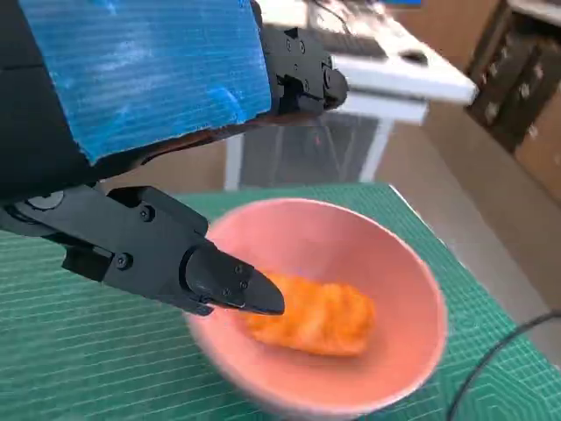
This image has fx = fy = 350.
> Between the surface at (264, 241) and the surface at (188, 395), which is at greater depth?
the surface at (264, 241)
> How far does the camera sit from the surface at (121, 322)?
12.4 inches
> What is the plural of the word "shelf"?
Shelves
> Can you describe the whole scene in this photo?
A black robot gripper with blue tape on it reaches over a pink bowl that holds a soft-looking orange object. The bowl is on a green surface with a grid of lines. Behind it are a white desk and some blurry shelves.
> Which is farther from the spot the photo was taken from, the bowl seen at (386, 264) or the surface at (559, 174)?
the surface at (559, 174)
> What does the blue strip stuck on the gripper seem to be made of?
Adhesive tape
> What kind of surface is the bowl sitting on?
It is sitting on a green surface marked with grid lines.
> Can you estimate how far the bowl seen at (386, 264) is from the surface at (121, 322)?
9.8 inches
